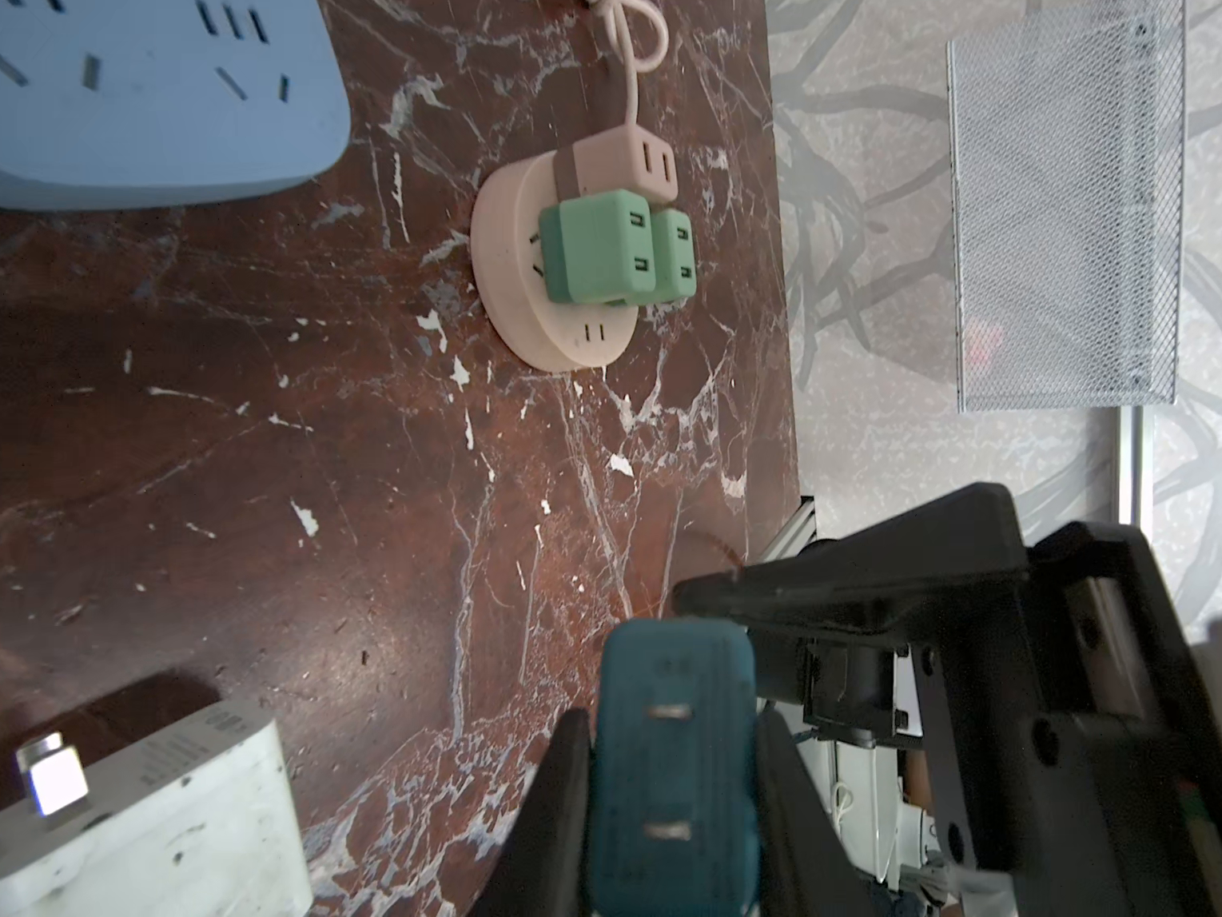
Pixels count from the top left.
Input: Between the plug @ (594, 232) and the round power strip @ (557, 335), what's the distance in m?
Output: Roughly 0.05 m
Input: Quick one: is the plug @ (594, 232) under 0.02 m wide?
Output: No
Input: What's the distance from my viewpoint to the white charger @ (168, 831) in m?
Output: Roughly 0.13 m
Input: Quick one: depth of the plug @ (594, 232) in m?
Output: Roughly 0.23 m
